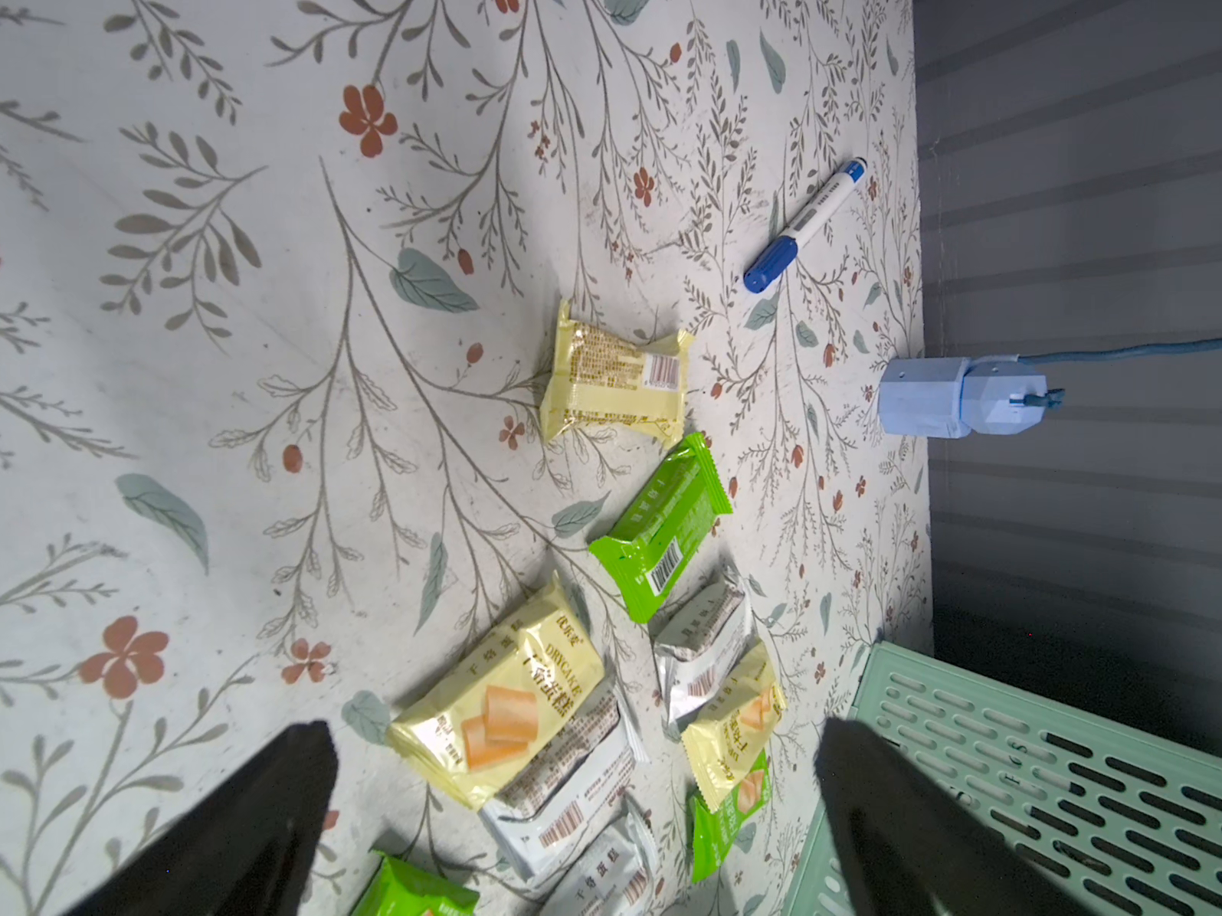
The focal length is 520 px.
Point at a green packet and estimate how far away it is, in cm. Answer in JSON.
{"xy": [648, 547], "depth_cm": 24.2}
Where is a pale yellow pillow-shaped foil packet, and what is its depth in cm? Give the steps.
Location: (470, 735)
Opposite edges: (468, 654), (549, 740)
Span in the image = √((549 - 468)² + (740 - 654)²) = 118 px
Real span ≈ 4.7 cm
Depth = focal length × real span / span in the image = 520 × 4.7 / 118 = 20.7 cm
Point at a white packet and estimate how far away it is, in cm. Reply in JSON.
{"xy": [607, 882], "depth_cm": 25.2}
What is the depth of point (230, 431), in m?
0.151
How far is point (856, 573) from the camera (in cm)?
43.4
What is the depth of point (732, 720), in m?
0.302
